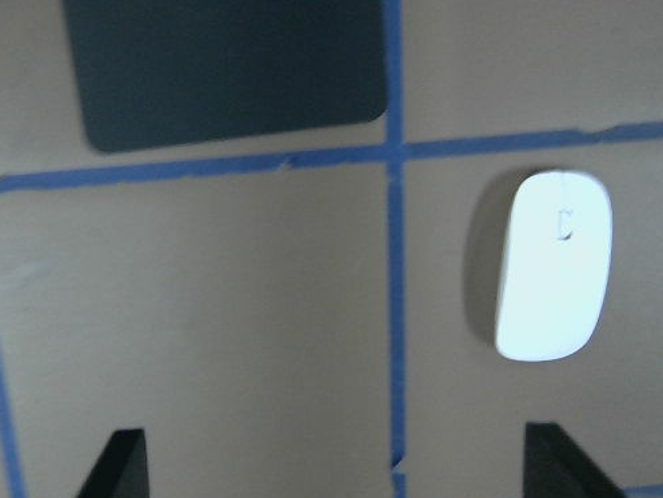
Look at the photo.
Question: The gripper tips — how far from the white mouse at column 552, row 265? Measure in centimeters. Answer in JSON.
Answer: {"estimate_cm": 24.4}

